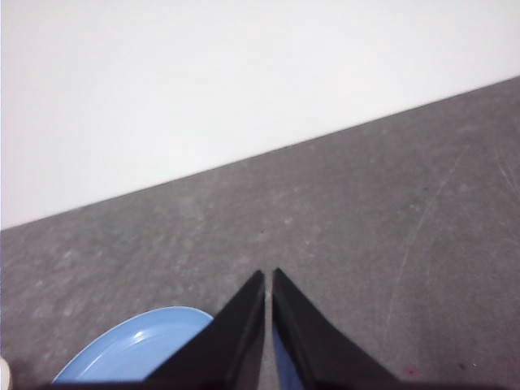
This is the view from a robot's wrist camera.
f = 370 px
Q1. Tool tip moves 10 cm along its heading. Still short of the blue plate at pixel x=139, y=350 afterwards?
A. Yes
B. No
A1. A. Yes

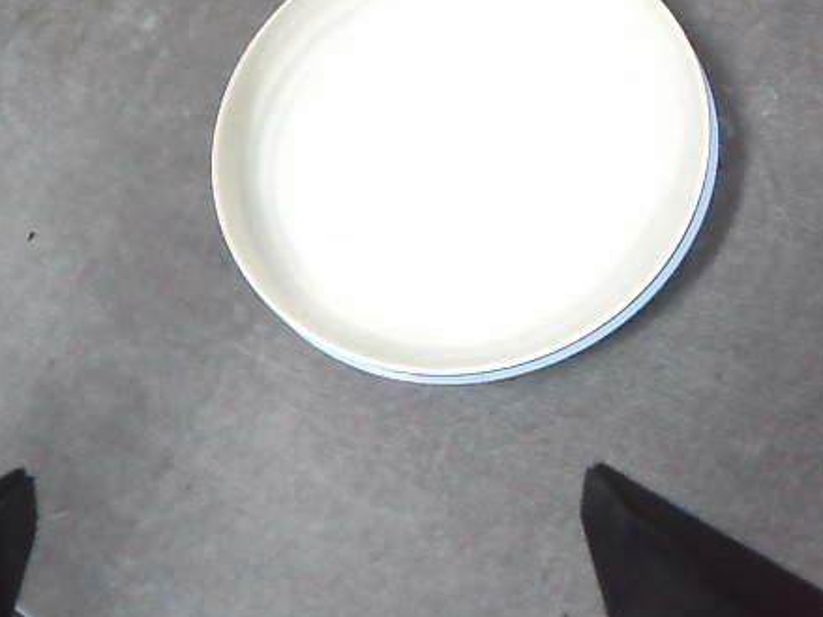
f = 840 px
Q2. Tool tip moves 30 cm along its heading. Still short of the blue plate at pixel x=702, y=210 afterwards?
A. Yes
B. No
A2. B. No

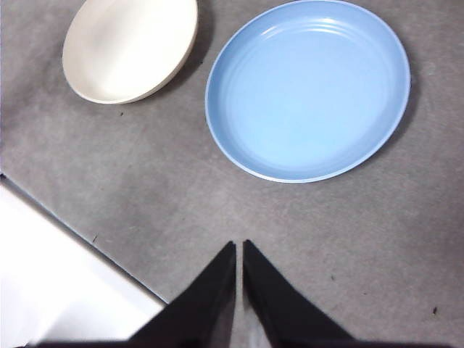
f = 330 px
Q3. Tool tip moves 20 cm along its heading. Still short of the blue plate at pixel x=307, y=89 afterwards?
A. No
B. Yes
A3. B. Yes

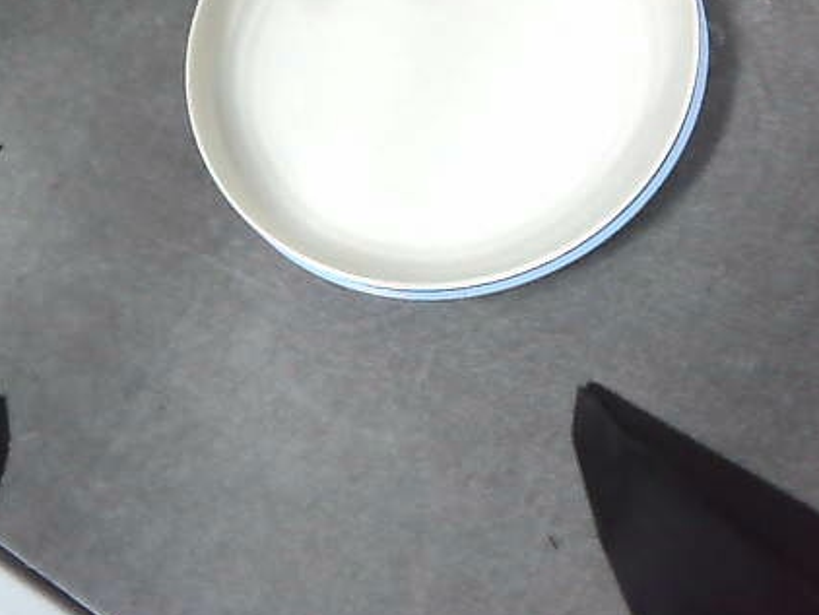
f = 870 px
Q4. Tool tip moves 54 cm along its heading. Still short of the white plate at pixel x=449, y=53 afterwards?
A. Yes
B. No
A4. B. No

